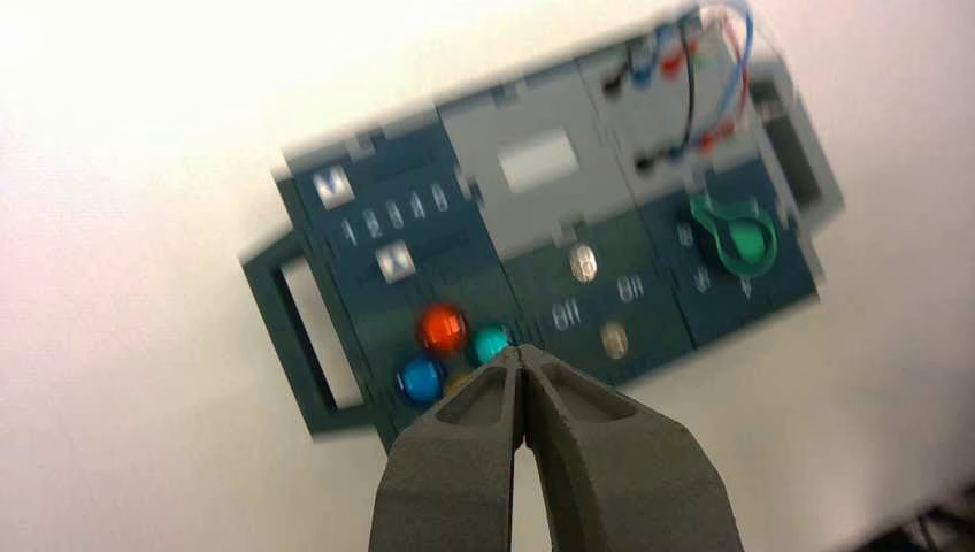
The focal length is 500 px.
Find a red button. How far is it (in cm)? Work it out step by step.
Location: (442, 328)
Endpoints: (420, 319), (466, 340)
Size in pixels = sqrt((466 - 420)**2 + (340 - 319)**2) = 51 px
Actual size ~ 3.1 cm
Distance from the camera = focal length * actual size / size in pixels = 500 * 3.1 / 51 = 30.4 cm
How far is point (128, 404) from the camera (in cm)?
36.6
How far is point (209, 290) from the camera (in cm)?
37.7
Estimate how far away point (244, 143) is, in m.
0.387
